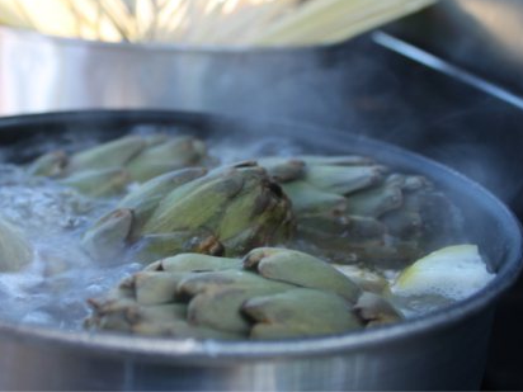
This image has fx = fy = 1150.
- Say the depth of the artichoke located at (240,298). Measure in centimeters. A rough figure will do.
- 42 cm
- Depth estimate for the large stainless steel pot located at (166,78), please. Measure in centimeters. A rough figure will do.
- 70 cm
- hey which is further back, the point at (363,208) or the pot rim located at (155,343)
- The point at (363,208)
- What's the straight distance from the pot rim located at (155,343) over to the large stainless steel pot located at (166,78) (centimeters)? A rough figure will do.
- 33 cm
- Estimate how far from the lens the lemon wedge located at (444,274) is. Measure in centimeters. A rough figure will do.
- 48 cm
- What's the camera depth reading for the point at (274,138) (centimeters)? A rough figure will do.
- 65 cm
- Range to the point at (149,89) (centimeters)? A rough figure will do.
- 70 cm
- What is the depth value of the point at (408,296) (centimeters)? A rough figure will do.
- 47 cm
